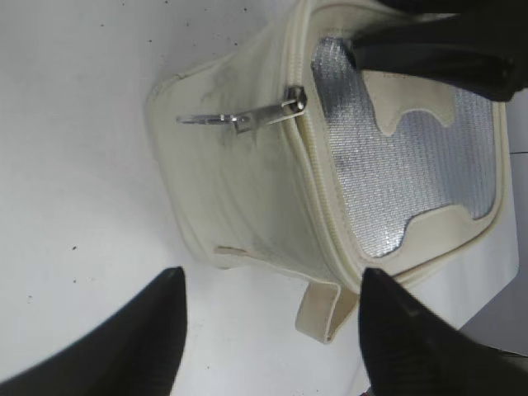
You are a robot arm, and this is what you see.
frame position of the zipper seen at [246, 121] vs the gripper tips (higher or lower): higher
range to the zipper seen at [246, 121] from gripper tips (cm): 7.7
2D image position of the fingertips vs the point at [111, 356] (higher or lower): higher
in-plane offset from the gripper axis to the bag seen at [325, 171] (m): right 0.021, then up 0.024
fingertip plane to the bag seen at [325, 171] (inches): 2.0
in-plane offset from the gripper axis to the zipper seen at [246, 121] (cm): left 1.0, then up 4.0
